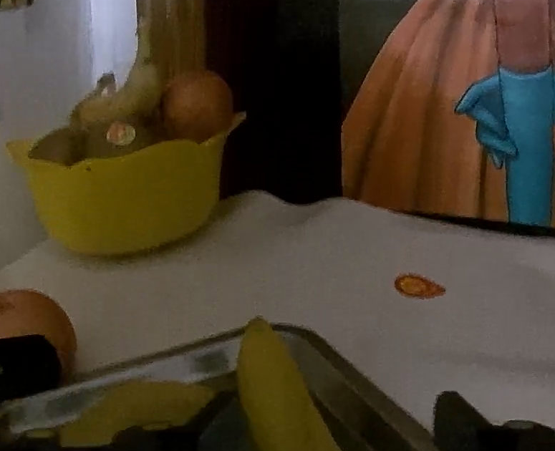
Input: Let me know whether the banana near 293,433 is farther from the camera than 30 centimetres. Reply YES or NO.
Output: NO
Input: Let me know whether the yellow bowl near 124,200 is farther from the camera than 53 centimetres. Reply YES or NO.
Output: NO
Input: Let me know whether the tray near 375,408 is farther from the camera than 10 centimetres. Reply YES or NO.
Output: YES
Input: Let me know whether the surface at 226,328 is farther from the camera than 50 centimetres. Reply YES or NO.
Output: NO
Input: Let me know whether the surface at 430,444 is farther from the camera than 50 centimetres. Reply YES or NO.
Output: NO
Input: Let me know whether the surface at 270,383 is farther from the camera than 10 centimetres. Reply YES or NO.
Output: YES
